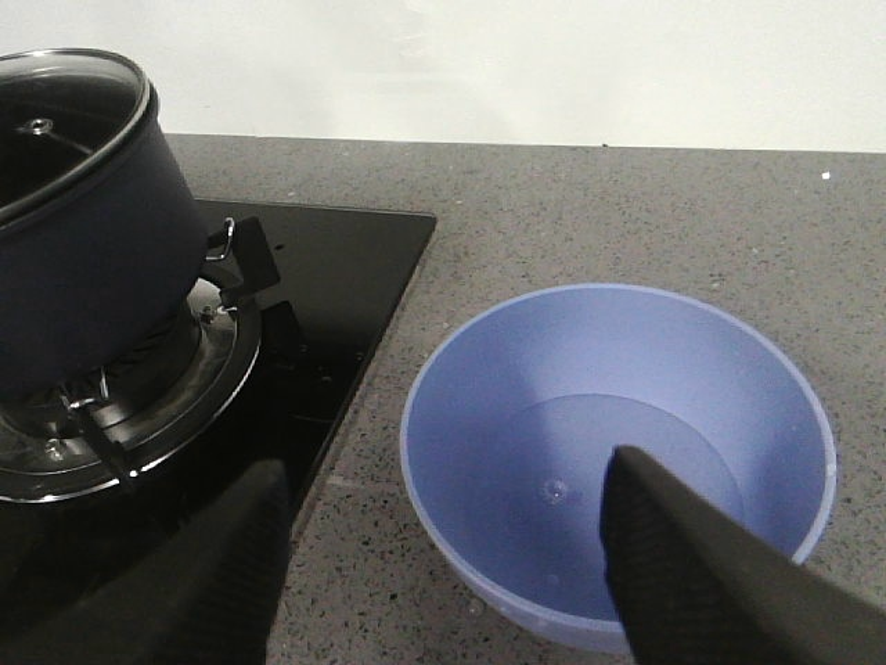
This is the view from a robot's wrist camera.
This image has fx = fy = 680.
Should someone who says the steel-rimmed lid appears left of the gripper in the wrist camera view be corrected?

No

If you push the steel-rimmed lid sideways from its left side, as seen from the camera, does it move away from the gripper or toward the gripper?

Toward the gripper

